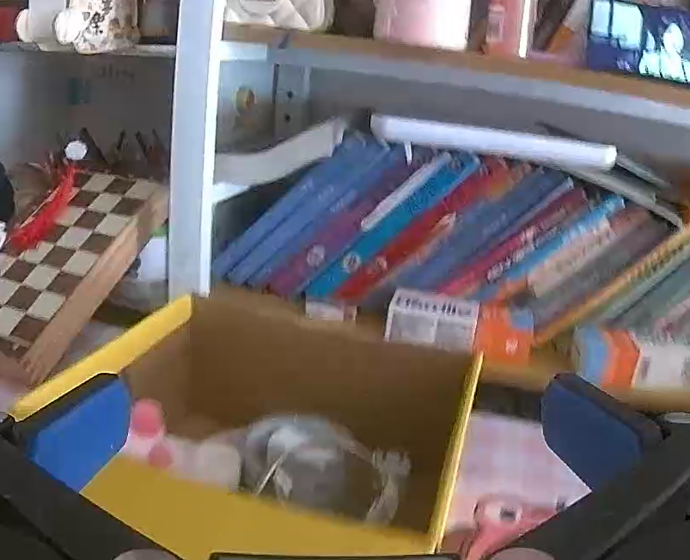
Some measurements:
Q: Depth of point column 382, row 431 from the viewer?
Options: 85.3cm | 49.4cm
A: 49.4cm
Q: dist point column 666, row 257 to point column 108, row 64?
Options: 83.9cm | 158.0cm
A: 83.9cm
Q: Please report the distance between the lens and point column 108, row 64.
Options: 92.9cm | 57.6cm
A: 92.9cm
